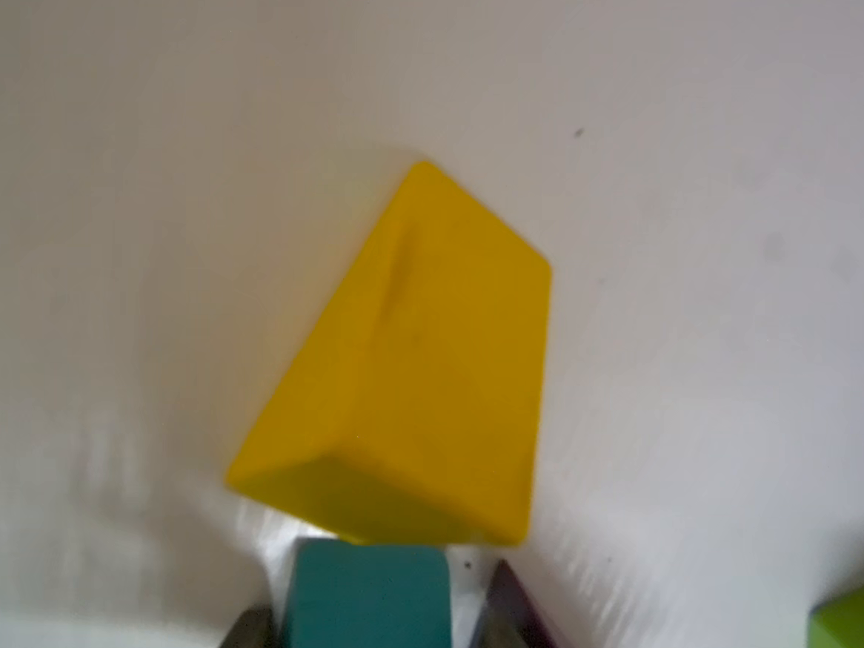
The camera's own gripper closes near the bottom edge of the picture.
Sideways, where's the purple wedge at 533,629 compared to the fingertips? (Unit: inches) About 1.2 in to the right, I think.
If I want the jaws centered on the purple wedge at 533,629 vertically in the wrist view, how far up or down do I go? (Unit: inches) It's 0.2 in up.
